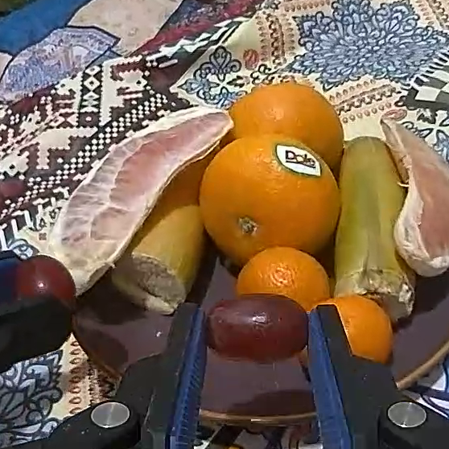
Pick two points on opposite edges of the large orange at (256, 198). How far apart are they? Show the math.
Real span ≈ 5.9 cm
Edges: (200, 206), (337, 187)
Apparent span = √((337 - 200)² + (206 - 187)²) = 138 px
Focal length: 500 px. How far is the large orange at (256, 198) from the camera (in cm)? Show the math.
Distance = focal length × real span / apparent span = 500 × 5.9 / 138 = 21.4 cm
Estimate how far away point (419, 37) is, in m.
0.38
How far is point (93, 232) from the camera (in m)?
0.20
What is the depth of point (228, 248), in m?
0.22
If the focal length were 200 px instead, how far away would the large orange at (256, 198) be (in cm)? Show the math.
Distance = focal length × real span / apparent span = 200 × 5.9 / 138 = 8.6 cm
